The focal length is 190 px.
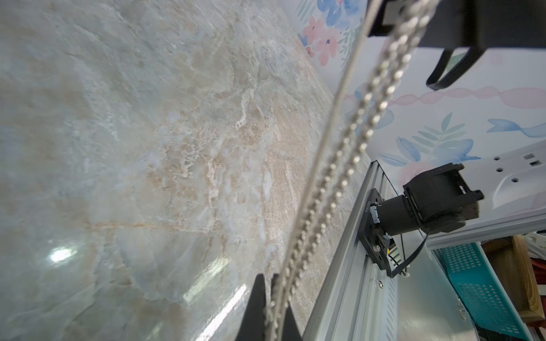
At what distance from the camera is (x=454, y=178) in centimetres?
30.3

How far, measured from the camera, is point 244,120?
0.237 metres

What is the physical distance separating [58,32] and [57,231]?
0.133 m

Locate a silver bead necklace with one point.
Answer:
(344, 183)

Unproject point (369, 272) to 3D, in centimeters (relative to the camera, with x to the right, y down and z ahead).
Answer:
(15.4, 14.2, 29.3)

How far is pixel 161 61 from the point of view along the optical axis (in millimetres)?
186

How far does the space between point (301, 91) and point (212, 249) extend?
0.367m

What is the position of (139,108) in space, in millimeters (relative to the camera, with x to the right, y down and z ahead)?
(-103, -48, 151)

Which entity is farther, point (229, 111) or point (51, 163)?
point (229, 111)

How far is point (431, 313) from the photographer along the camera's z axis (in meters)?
0.394

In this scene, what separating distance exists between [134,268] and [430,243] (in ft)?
2.577

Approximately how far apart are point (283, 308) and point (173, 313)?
81mm

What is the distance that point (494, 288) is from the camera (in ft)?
1.837

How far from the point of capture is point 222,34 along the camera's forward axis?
28.7 centimetres

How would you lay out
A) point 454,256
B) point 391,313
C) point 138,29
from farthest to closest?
point 454,256, point 391,313, point 138,29

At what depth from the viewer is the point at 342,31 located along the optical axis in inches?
22.87

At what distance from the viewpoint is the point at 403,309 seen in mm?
316

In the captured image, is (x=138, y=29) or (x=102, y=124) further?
(x=138, y=29)
